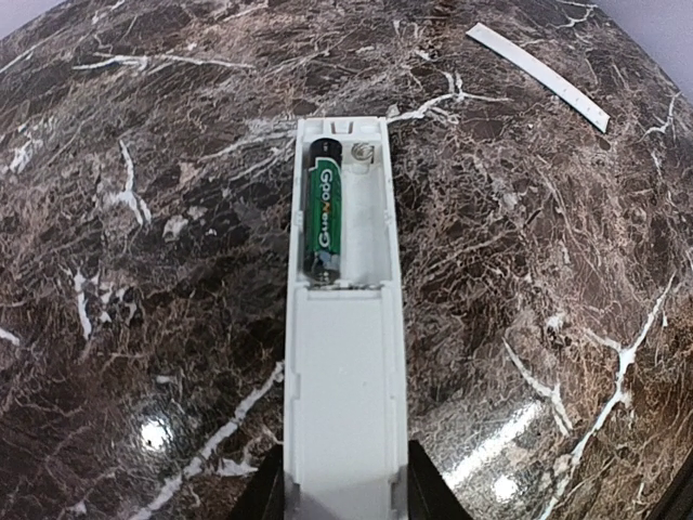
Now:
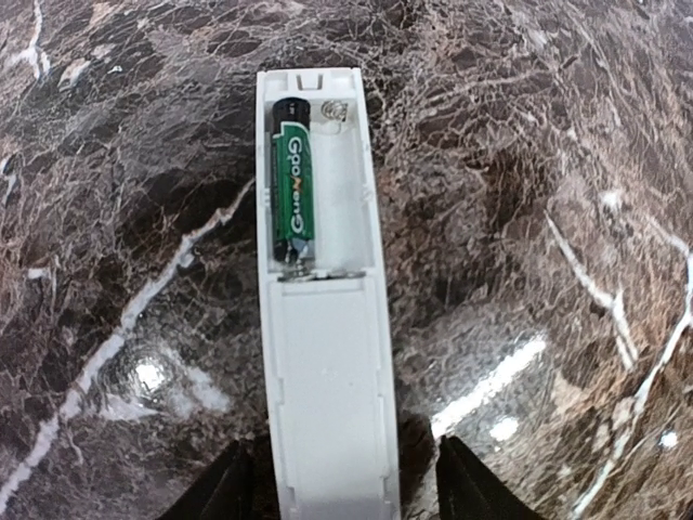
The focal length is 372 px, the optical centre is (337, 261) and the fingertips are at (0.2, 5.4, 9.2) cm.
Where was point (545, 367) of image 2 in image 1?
[500, 436]
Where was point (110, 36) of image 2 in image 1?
[201, 199]
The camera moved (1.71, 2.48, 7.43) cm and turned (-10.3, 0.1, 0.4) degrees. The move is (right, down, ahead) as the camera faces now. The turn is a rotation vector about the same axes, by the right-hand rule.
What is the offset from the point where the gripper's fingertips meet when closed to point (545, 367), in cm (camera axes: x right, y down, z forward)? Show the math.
In image 1: (500, 436)
Lens distortion: too large to triangulate
Estimated depth ≈ 10.7 cm
Right of the camera ≈ 6.9 cm
Down from the camera ≈ 3.5 cm
Offset = (right, down, depth) − fingertips = (6.9, 3.5, 10.7) − (0.2, 5.4, 9.2) = (6.7, -1.9, 1.5) cm
Is that point where the fingertips would close? no
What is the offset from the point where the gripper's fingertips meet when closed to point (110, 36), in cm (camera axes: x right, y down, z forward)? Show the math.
In image 1: (201, 199)
Lens distortion: too large to triangulate
Estimated depth ≈ 11.5 cm
Right of the camera ≈ -9.5 cm
Down from the camera ≈ -9.4 cm
Offset = (right, down, depth) − fingertips = (-9.5, -9.4, 11.5) − (0.2, 5.4, 9.2) = (-9.7, -14.8, 2.3) cm
Is that point where the fingertips would close? no
